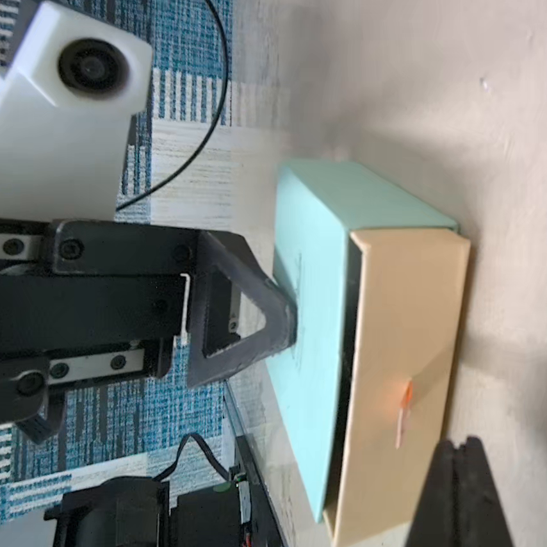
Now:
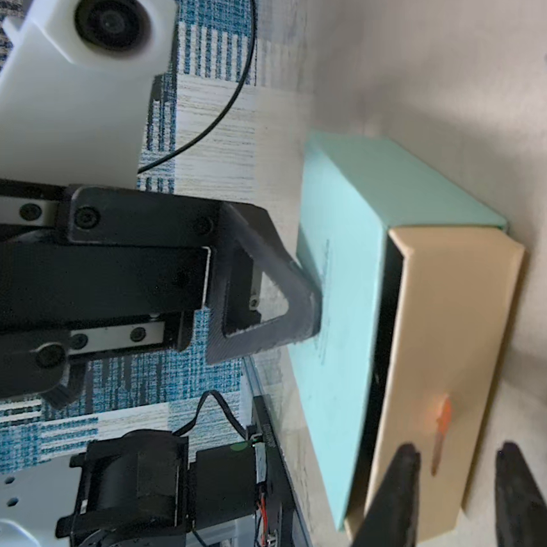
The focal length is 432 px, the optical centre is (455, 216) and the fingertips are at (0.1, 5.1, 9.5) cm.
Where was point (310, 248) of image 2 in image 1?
[285, 266]
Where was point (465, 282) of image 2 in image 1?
[420, 274]
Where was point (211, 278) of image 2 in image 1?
[190, 303]
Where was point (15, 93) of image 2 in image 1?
[0, 137]
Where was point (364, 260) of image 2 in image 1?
[332, 266]
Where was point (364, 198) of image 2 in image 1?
[329, 208]
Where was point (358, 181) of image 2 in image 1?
[323, 194]
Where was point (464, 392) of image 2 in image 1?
[425, 376]
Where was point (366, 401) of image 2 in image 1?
[338, 393]
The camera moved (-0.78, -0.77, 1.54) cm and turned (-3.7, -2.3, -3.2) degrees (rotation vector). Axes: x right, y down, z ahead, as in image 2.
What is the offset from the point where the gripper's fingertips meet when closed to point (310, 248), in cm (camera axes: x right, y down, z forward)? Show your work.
Match in image 1: (285, 266)
Lens distortion: small, but non-square pixels can throw off triangulation
Depth ≈ 16.2 cm
Right of the camera = (x - centre x) · depth / focal length = (310 - 455) · 16.2 / 432 = -5.4 cm
Down from the camera = (y - centre y) · depth / focal length = (248 - 216) · 16.2 / 432 = 1.2 cm
Offset = (right, down, depth) - fingertips = (-5.4, 1.2, 16.2) - (0.1, 5.1, 9.5) = (-5.5, -3.9, 6.7) cm
Would the fingertips close on that exact spot? no
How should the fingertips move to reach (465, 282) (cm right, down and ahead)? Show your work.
Match in image 1: (420, 274)
Lens distortion: small
With the camera's turn undone = (420, 274) rotated by (3.7, 2.3, 3.2) degrees = (435, 244)
Parallax in y = 244 - 282 = -38 px
Pixels from centre = 244 - 216 = 28 px
Depth = (focal length · move down - pixels from centre · move ahead) / parallax = (432 · (-0.77) - 28 · 1.54) / (-38) = (-332.64 - 43.12) / (-38) = -375.76 / (-38) = 9.9 cm
Right of the camera = (x - centre x) · depth / focal length = (465 - 455) · 9.9 / 432 = 0.2 cm
Down from the camera = (y - centre y) · depth / focal length = (282 - 216) · 9.9 / 432 = 1.5 cm
Offset = (right, down, depth) - fingertips = (0.2, 1.5, 9.9) - (0.1, 5.1, 9.5) = (0.1, -3.6, 0.4) cm
Would the fingertips close on that exact spot? no
